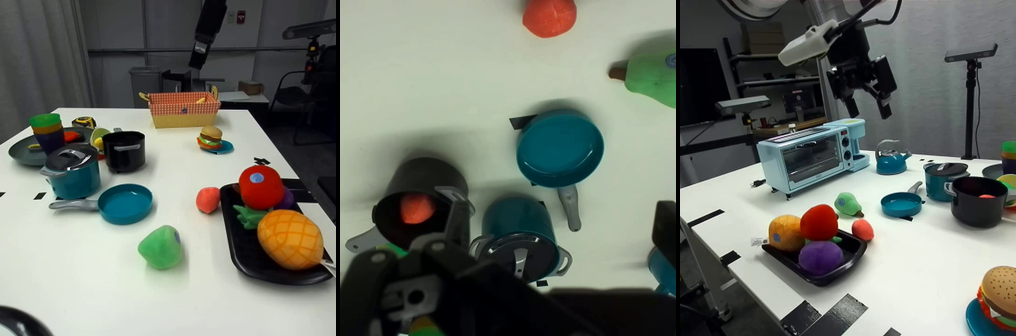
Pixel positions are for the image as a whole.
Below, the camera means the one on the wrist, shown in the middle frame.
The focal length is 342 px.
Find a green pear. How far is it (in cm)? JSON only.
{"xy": [668, 77], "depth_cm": 36.4}
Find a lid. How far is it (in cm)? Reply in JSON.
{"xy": [541, 257], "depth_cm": 47.2}
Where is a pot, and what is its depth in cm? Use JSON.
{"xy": [518, 216], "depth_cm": 47.0}
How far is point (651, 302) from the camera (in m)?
0.09
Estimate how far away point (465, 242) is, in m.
0.13
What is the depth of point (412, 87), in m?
0.42
